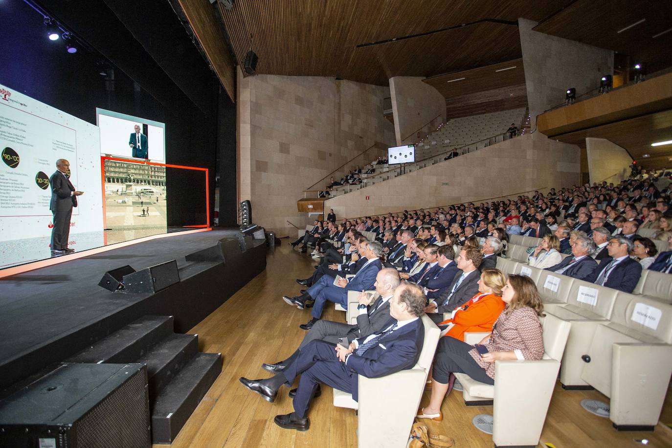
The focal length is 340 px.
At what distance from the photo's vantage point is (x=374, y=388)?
5.78 ft

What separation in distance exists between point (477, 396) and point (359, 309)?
903mm

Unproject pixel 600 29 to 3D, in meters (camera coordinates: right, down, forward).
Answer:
(9.34, -6.87, 12.03)

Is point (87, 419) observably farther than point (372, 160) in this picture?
No

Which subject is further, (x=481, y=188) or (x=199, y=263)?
(x=481, y=188)

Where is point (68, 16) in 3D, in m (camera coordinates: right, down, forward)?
(-2.85, -2.21, 3.64)

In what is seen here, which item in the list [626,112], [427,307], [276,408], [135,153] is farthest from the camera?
[626,112]

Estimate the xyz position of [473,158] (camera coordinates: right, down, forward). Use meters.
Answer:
(5.42, -2.58, 13.48)

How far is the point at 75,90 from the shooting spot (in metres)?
5.26

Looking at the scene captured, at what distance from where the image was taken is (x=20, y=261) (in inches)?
155

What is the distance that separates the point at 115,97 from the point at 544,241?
791cm

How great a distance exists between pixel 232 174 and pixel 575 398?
10.8 metres

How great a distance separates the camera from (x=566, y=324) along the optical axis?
6.31 ft

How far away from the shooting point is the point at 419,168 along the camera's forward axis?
1354 centimetres

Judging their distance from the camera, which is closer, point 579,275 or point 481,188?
point 579,275

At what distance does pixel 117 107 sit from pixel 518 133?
1367cm

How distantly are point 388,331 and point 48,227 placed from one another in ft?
15.2

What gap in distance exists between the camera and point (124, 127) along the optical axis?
6809mm

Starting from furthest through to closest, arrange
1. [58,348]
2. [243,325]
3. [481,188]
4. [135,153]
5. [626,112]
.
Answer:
[481,188] → [626,112] → [135,153] → [243,325] → [58,348]

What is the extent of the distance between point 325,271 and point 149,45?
13.3 feet

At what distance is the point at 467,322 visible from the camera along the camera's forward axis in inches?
96.0

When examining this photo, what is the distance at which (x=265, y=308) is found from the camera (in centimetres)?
454

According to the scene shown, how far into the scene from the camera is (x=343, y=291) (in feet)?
12.6
